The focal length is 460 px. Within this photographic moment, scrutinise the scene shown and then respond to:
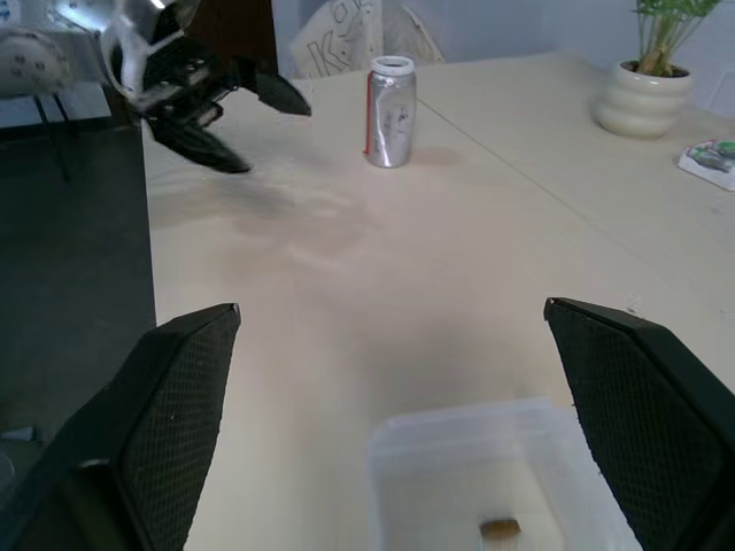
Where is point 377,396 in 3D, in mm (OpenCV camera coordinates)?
(10, 77, 280)

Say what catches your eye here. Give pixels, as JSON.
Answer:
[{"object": "clear box", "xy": [459, 483]}]

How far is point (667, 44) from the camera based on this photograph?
565mm

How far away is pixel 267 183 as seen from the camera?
47.9 cm

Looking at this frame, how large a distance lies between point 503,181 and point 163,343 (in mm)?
474

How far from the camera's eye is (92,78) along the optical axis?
1.042ft

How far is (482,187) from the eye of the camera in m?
0.48

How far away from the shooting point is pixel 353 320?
0.33 metres

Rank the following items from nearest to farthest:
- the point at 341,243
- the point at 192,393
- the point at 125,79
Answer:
the point at 192,393 → the point at 125,79 → the point at 341,243

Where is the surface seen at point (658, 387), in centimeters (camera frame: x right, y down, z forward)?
(4.4, 1.7, 6.6)

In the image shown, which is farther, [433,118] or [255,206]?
[433,118]

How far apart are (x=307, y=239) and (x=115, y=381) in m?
0.34

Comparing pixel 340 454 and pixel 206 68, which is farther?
pixel 206 68

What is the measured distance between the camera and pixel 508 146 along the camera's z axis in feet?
1.85

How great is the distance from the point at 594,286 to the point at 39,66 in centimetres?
43.6

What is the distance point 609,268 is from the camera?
0.38 m

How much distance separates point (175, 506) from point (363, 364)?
237 millimetres

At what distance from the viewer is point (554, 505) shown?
233mm
